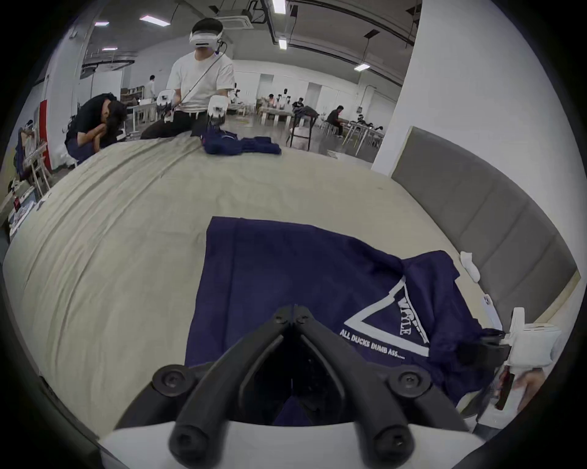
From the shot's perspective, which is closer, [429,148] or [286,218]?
[286,218]

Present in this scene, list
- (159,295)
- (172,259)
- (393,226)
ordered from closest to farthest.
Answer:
(159,295)
(172,259)
(393,226)

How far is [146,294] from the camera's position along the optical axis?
0.179m

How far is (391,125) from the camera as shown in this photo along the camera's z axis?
1.134 metres

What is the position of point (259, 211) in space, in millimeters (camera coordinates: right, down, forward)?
(-75, -53, 377)

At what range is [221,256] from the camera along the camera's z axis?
256 millimetres

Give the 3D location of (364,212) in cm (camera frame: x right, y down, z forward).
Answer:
(21.3, -6.9, 49.5)

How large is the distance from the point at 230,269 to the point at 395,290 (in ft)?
0.962

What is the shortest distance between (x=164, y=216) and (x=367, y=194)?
0.643m

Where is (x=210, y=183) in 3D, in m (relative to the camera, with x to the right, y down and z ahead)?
(-0.225, -0.141, 0.422)

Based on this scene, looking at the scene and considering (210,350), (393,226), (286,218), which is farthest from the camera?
(393,226)

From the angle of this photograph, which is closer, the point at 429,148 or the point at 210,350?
the point at 210,350

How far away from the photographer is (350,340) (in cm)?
20.1

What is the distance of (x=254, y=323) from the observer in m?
0.195

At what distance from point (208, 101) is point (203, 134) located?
1.758ft

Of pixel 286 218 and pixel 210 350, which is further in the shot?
pixel 286 218

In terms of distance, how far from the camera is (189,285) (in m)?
0.212

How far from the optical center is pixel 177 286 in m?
0.205

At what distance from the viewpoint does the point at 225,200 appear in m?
0.380

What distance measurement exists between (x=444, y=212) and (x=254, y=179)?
0.808 meters

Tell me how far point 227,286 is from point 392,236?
42.8 cm

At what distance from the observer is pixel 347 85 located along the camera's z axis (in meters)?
5.864

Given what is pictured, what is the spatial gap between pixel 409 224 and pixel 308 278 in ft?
1.598
